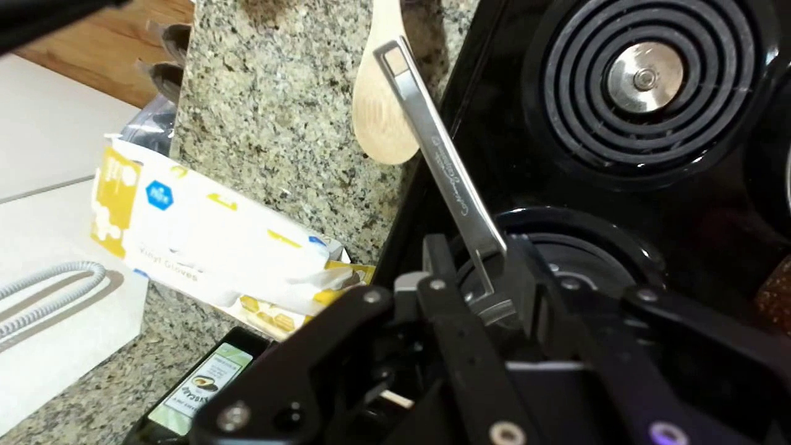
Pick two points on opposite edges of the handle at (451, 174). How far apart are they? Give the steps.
True size ≈ 15.9 cm
Edge pixels: (389, 42), (489, 255)
Apparent size = √((489 − 389)² + (255 − 42)²) = 235 px
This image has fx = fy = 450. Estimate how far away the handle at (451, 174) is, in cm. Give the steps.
Distance from the camera = focal length × true size / apparent size = 450 × 15.9 / 235 = 30.4 cm
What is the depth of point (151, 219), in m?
0.51
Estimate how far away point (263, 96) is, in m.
0.49
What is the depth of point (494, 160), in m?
0.41
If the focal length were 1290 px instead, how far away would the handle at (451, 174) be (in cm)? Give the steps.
Distance from the camera = focal length × true size / apparent size = 1290 × 15.9 / 235 = 87.3 cm
